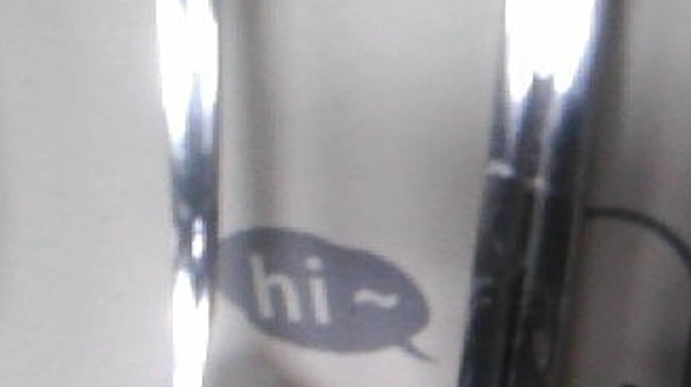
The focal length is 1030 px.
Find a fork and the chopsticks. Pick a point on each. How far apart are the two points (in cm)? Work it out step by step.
Fork: at (184, 158), depth: about 13.4 cm
Chopsticks: at (531, 200), depth: about 12.2 cm
Offset in the image plane: about 4.5 cm
Depth offset = 13.4 - 12.2 = 1.2 cm
Total distance = sqrt(offset in the image plane^2 + depth offset^2) = sqrt(4.5^2 + 1.2^2) = 4.7 cm
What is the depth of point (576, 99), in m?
0.116
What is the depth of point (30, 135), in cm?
14.4
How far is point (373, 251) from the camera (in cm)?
13.5
